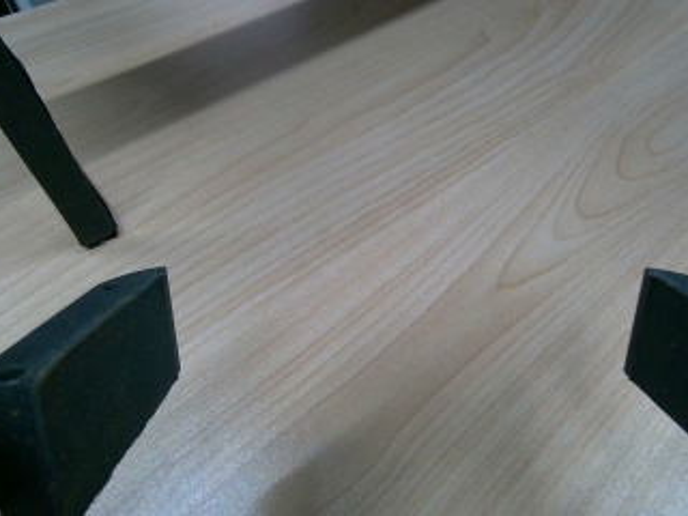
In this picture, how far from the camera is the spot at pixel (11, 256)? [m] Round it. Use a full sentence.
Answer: The range from the camera to the spot at pixel (11, 256) is 0.26 metres.
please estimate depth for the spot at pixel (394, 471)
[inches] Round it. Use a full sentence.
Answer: The camera sees the spot at pixel (394, 471) at a depth of 7 inches.
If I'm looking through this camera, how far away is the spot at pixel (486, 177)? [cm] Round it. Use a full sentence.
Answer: From the viewpoint of this photo, the spot at pixel (486, 177) is 28 centimetres away.
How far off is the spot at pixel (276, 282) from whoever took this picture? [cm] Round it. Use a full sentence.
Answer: The depth of the spot at pixel (276, 282) is 24 centimetres.
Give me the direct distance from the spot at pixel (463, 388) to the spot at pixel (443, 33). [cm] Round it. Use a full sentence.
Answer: The spot at pixel (443, 33) lies at a distance from the spot at pixel (463, 388) of about 33 centimetres.
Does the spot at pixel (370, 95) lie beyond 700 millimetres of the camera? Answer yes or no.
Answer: No
